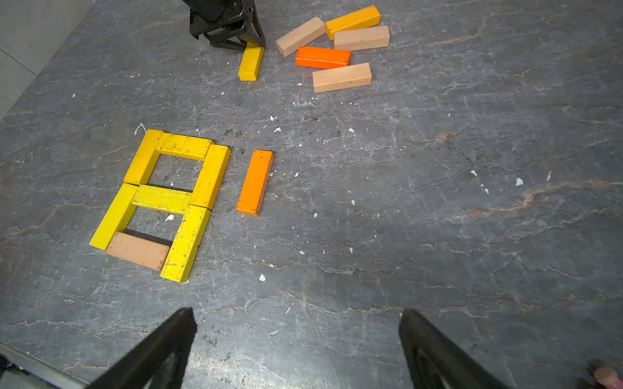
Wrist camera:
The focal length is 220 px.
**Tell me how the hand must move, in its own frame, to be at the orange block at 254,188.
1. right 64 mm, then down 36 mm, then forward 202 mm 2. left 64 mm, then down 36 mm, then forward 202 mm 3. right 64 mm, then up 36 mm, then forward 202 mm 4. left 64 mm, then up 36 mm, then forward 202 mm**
2

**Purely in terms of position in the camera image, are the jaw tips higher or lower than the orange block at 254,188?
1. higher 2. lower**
2

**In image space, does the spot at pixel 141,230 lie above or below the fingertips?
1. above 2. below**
1

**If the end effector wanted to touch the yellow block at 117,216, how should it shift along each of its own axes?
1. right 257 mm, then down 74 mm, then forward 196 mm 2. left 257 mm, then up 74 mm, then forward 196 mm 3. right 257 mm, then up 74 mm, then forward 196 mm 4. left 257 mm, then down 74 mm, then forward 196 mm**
4

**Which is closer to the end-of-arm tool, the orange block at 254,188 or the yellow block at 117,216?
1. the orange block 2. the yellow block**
1

